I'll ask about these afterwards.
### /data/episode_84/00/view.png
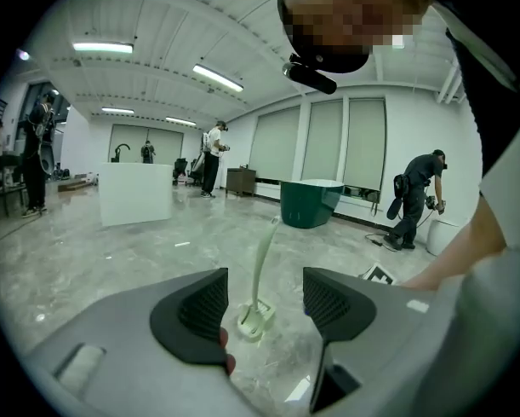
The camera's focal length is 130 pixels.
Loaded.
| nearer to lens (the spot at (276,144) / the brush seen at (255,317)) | The brush seen at (255,317). |
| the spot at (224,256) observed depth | 0.77 metres. |
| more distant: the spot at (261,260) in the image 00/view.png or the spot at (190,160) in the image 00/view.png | The spot at (190,160) in the image 00/view.png. |
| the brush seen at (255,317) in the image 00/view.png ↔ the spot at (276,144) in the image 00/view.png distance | 3.53 metres. |
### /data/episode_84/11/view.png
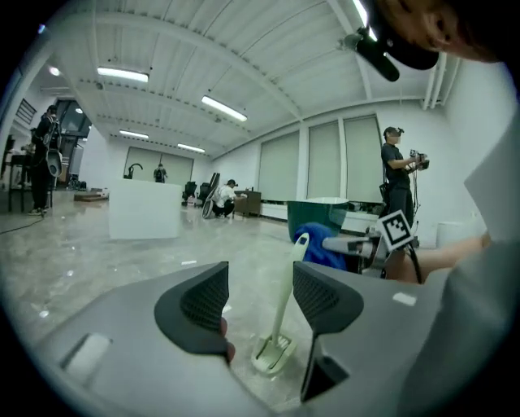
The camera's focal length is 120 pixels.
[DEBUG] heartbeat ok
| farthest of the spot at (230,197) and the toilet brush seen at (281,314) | The spot at (230,197). |
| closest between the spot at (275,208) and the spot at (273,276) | The spot at (273,276). |
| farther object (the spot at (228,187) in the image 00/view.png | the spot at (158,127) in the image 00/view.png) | The spot at (158,127) in the image 00/view.png. |
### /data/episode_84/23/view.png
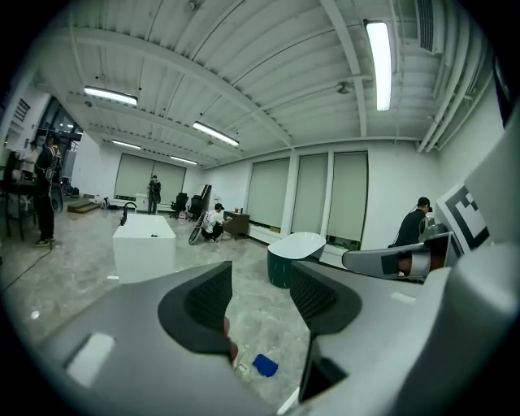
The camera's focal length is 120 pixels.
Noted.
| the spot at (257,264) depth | 2.09 metres. |
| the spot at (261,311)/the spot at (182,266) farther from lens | The spot at (182,266). |
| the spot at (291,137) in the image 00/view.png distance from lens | 2.86 metres. |
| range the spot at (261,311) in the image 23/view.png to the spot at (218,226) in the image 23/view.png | 2.30 metres. |
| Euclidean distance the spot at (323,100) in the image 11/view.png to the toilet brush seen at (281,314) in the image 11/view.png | 3.41 metres. |
